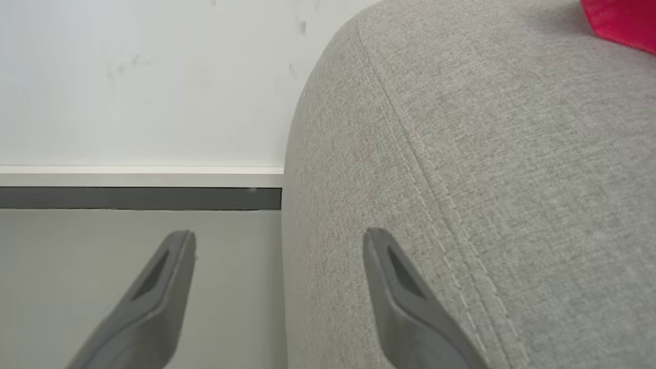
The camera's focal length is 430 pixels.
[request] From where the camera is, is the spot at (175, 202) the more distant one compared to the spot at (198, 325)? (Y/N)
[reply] Y.
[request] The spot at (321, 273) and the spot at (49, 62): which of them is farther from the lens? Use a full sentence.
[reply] From the camera's viewpoint, the farther of the spot at (321, 273) and the spot at (49, 62) is the spot at (49, 62).
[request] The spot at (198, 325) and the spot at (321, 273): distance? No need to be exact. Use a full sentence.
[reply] The Euclidean distance from the spot at (198, 325) to the spot at (321, 273) measures 31 centimetres.
